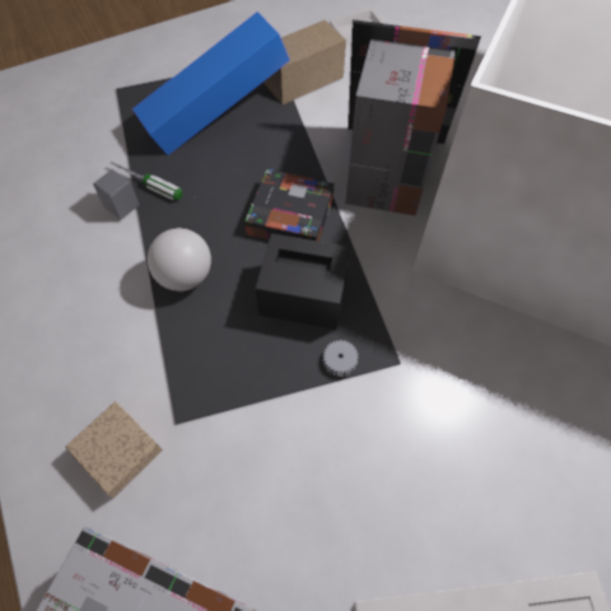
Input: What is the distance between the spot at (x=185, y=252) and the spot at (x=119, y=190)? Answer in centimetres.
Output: approx. 13.6 cm
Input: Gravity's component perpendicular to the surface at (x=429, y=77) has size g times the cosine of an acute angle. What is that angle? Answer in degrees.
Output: approx. 0°
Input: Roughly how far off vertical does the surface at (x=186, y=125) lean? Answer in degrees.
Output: approx. 0°
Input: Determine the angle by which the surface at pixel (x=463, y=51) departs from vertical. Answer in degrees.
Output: approx. 13°
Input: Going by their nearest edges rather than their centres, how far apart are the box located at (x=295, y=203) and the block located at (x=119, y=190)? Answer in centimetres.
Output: approx. 14.0 cm
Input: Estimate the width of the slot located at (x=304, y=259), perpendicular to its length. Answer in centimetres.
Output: approx. 1.7 cm
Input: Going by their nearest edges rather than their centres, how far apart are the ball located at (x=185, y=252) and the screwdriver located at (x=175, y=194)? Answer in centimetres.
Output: approx. 7.7 cm
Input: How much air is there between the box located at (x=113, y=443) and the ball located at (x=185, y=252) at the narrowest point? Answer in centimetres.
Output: approx. 12.9 cm
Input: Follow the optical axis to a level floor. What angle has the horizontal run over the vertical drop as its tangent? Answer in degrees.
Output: approx. 29°
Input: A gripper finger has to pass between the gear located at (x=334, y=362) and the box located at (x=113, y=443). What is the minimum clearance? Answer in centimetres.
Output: approx. 17.8 cm
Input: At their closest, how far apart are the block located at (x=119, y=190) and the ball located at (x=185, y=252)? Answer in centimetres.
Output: approx. 8.3 cm
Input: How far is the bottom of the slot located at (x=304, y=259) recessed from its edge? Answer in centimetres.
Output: approx. 1.2 cm
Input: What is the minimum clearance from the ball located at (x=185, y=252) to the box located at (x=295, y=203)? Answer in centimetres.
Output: approx. 5.5 cm
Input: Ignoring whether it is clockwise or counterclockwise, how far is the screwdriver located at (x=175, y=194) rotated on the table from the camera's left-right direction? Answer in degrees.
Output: approx. 30°
